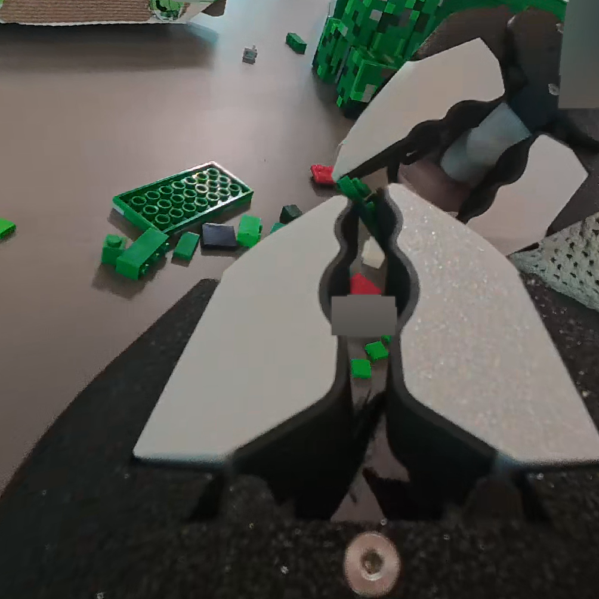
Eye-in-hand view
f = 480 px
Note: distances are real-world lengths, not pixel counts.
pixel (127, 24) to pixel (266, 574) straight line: 17.2 inches
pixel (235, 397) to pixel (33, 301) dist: 5.9 inches
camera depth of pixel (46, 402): 6.9 inches
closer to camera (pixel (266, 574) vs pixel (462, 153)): Pixel (266, 574)
